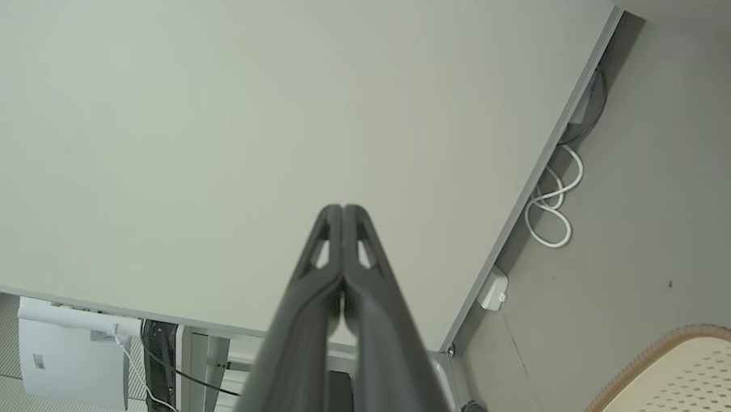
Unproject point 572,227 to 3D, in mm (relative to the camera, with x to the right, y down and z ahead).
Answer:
(399, 40, 783)

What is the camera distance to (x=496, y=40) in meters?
0.669

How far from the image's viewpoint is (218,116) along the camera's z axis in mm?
701

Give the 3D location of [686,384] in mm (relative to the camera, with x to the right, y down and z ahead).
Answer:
(340, 189, 424)

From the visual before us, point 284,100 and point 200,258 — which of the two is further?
point 200,258

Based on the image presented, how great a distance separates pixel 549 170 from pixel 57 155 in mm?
1001

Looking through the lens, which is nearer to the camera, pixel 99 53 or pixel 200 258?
pixel 99 53

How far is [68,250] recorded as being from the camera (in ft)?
2.732

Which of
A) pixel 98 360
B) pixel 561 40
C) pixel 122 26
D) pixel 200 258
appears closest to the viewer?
pixel 122 26

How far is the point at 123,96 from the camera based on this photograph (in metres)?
0.669

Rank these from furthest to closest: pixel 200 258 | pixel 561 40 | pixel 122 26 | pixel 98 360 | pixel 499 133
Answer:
pixel 98 360 → pixel 200 258 → pixel 499 133 → pixel 561 40 → pixel 122 26

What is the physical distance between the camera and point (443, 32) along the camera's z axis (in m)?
0.657

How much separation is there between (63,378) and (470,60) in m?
1.523

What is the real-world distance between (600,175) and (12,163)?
1.118 meters

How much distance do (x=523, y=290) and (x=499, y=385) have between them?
0.746 ft

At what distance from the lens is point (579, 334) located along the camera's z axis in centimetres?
71.4

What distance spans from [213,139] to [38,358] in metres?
1.036

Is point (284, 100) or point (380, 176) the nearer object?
point (284, 100)

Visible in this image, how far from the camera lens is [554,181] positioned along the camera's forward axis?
33.64 inches

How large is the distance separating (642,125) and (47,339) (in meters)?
1.587

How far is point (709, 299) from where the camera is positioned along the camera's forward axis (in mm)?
508

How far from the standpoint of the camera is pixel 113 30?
0.611 metres

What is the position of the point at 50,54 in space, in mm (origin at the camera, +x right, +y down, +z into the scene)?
(-532, -255, 621)
